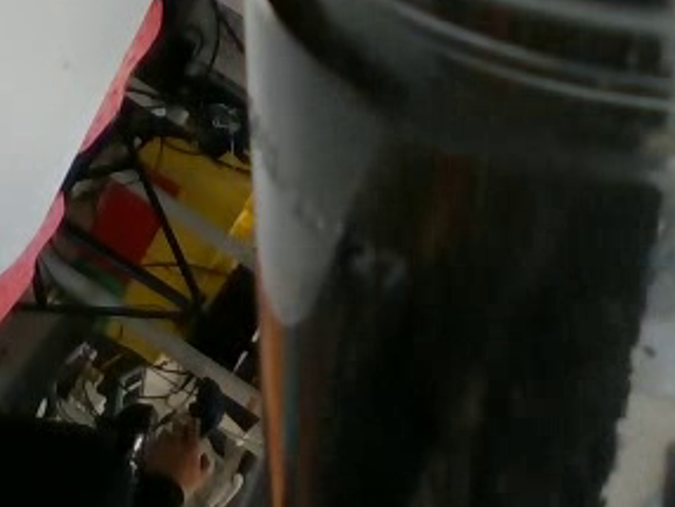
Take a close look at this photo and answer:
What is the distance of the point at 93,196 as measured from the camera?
2.624 metres

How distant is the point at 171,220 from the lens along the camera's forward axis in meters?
2.620

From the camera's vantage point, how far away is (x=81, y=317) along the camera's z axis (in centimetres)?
259.2

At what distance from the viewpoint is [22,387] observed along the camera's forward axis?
102.28 inches
